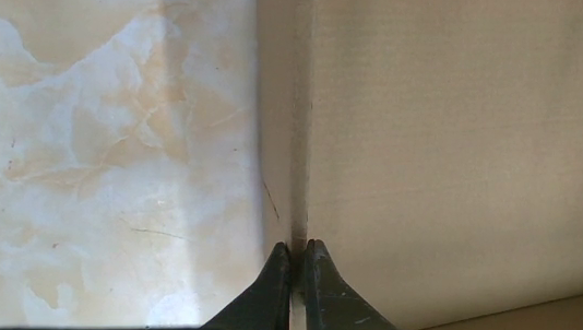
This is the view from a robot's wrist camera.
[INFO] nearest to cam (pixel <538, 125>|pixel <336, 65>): Pixel <336, 65>.
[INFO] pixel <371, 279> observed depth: 8.8 in.
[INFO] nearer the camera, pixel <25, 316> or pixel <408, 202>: Pixel <25, 316>.
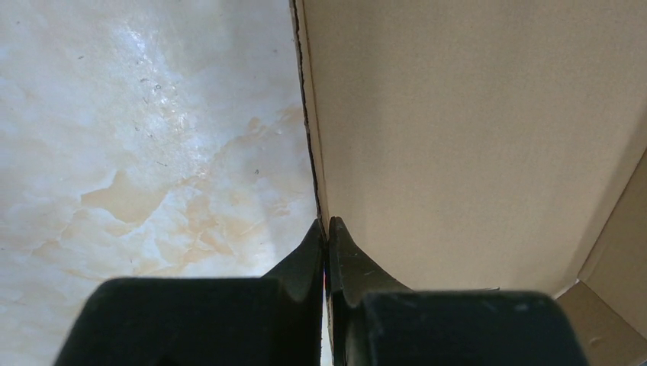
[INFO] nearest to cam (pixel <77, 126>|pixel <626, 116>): Pixel <77, 126>.
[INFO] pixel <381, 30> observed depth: 5.3 in.
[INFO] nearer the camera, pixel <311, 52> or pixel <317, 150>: Pixel <311, 52>.
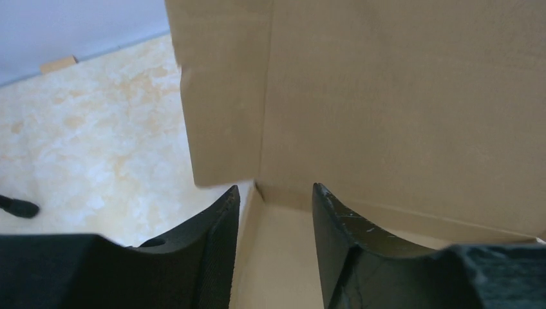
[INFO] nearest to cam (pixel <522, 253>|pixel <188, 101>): Pixel <522, 253>.
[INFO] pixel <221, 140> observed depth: 8.3 in.
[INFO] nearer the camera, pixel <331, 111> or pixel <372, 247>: Pixel <372, 247>.
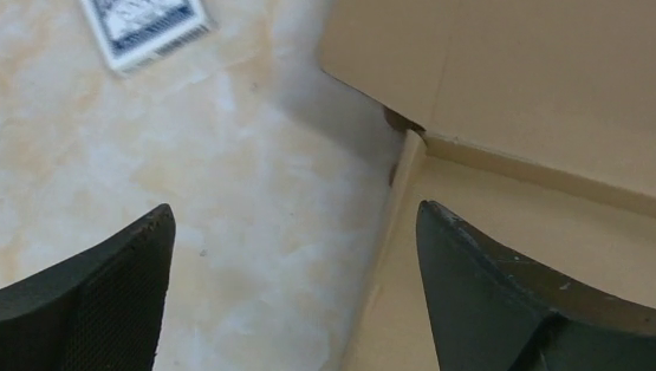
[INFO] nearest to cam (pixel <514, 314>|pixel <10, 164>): Pixel <514, 314>.
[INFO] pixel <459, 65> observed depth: 9.5 in.
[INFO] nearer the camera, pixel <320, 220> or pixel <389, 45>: Pixel <389, 45>.
